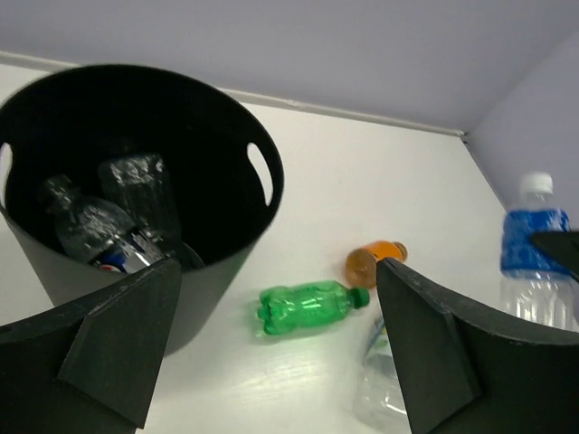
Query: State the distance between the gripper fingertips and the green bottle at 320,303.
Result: 321 mm
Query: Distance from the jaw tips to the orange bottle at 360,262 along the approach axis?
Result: 202 mm
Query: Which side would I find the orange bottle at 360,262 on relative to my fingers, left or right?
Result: Right
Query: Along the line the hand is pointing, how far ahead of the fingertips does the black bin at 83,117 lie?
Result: 172 mm
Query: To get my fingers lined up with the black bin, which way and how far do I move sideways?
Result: Left: 168 mm
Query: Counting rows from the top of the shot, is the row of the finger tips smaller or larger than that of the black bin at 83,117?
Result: Larger
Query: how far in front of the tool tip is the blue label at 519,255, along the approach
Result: 118 mm
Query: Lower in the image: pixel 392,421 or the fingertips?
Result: Pixel 392,421
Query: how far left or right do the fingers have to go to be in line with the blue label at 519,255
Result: Right: 240 mm
